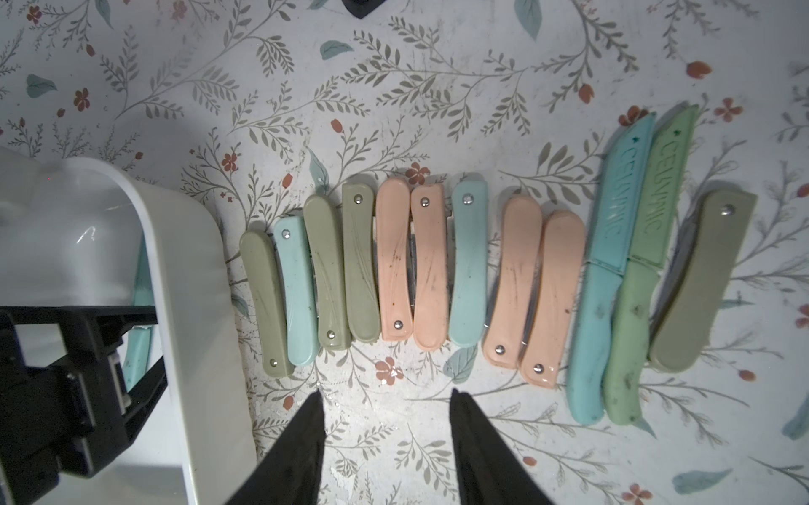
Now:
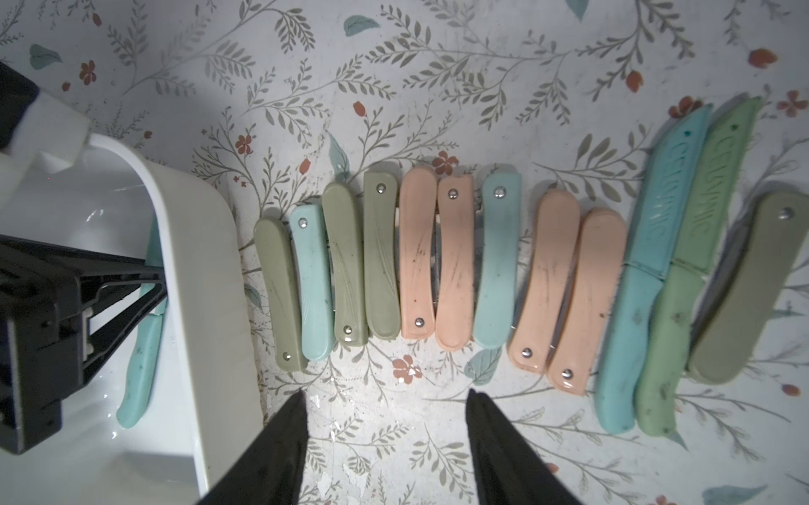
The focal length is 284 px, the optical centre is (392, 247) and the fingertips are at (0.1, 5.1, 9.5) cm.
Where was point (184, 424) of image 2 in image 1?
[174, 437]
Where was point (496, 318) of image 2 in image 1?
[470, 318]
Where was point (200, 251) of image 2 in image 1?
[187, 264]
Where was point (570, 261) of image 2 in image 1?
[535, 261]
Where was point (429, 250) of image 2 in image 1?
[405, 255]
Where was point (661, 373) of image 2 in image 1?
[625, 364]
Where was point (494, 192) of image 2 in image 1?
[463, 199]
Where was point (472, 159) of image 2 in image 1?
[442, 169]
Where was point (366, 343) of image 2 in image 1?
[349, 347]
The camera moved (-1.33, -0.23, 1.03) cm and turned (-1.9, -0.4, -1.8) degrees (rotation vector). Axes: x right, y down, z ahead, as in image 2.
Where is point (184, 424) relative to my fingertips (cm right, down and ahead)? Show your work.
Match in image 1: (174, 437)
Lens distortion: small, but non-square pixels can throw off triangulation
Depth ≈ 21.8 cm
Right of the camera ≈ -16.0 cm
Down from the camera ≈ 12.8 cm
Offset = (right, down, depth) - fingertips = (-16.0, 12.8, 21.8) - (0.1, 5.1, 9.5) = (-16.1, 7.7, 12.3) cm
Is that point where the fingertips would close? no
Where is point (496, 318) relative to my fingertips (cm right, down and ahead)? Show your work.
Match in image 1: (470, 318)
Lens distortion: small
With the camera's turn undone = (470, 318) rotated by (1.9, 0.4, 1.8) degrees = (469, 311)
Parallax in x = 469 - 496 = -27 px
Pixels from centre = 469 - 392 = 77 px
Depth = (focal length * move right - pixels from centre * move ahead) / parallax = (284 * (-1.33) - 77 * 1.03) / (-27) = (-377.72 - 79.31) / (-27) = -457.03 / (-27) = 16.9 cm
Right of the camera ≈ 6.2 cm
Down from the camera ≈ 4.0 cm
Offset = (right, down, depth) - fingertips = (6.2, 4.0, 16.9) - (0.1, 5.1, 9.5) = (6.1, -1.1, 7.4) cm
Is that point where the fingertips would close? no
